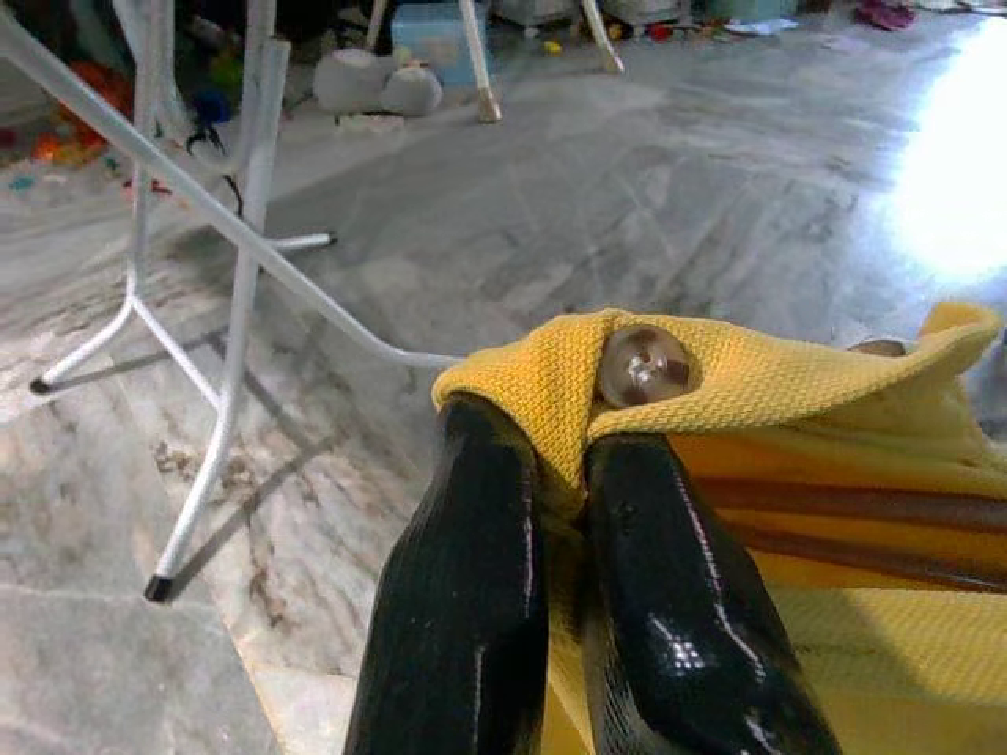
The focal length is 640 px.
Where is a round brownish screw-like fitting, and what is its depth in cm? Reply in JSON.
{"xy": [645, 362], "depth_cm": 8.3}
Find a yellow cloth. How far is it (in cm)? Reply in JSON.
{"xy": [778, 409], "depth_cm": 8.2}
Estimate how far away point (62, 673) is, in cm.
75.6
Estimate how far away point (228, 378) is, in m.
0.824
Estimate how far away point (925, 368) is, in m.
0.097
